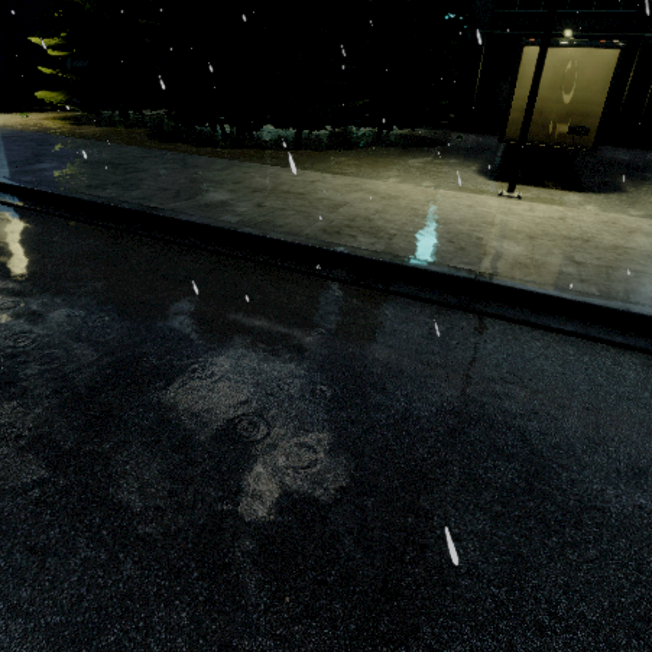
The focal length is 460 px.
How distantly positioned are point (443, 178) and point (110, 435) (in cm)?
1164

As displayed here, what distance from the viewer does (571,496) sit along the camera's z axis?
3.37m

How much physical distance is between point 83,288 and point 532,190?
36.7 feet

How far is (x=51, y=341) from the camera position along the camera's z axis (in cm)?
445

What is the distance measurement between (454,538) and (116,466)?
2241 millimetres

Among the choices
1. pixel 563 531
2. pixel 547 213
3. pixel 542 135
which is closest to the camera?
pixel 563 531

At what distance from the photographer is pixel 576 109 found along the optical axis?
1133 centimetres

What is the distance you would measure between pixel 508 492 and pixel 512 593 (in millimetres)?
723

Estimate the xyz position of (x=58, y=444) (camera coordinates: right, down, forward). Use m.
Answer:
(-1.92, 0.83, 3.35)

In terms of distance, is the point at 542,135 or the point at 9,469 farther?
the point at 542,135

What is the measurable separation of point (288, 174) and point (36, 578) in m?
10.0

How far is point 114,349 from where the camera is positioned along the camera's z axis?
443 centimetres

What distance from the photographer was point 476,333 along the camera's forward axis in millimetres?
5271

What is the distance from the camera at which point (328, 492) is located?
127 inches

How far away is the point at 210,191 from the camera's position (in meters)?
9.05

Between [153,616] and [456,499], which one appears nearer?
[153,616]

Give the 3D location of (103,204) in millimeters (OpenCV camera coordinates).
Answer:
(-3920, -2160, 7755)

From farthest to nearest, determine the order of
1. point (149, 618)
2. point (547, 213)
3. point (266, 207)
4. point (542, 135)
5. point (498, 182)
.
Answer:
point (498, 182) > point (542, 135) > point (547, 213) > point (266, 207) > point (149, 618)

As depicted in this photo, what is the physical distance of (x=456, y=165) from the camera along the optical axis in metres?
15.0

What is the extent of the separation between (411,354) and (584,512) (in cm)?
195

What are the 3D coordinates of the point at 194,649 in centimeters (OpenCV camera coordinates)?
(-63, 151, 235)

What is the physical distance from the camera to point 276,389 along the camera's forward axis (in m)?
4.10
